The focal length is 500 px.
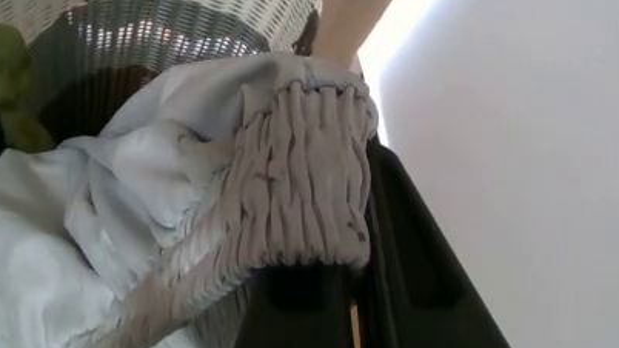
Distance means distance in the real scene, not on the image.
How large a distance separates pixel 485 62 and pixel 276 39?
35.4 cm

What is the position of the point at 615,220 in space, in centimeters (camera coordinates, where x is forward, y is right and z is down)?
(61.9, 38.0, 5.8)

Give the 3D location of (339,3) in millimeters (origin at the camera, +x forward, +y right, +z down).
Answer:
(1103, 68, -372)

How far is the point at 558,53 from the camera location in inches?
28.16

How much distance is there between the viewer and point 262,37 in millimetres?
793

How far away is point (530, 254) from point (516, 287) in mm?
55

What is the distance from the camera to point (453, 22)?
35.95 inches

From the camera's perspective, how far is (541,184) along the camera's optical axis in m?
0.72

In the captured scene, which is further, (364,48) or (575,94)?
(364,48)

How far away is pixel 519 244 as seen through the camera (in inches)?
29.53

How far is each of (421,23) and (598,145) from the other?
1.503 feet

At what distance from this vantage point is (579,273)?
0.65 m

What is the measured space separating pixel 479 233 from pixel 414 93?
1.069ft

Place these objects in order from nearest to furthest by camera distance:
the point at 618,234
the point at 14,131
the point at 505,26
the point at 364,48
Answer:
the point at 14,131 → the point at 618,234 → the point at 505,26 → the point at 364,48

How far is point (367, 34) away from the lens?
46.26 inches

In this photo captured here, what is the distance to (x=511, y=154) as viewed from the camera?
777mm

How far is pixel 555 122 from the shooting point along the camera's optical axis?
27.98 inches

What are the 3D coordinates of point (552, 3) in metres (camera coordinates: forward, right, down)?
(0.728, 0.354, -0.247)

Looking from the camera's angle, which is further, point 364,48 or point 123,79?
point 364,48

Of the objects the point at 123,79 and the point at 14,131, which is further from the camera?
the point at 123,79

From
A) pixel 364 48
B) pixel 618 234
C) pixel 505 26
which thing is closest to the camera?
pixel 618 234

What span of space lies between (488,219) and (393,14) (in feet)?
1.65

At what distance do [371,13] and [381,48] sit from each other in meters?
0.08
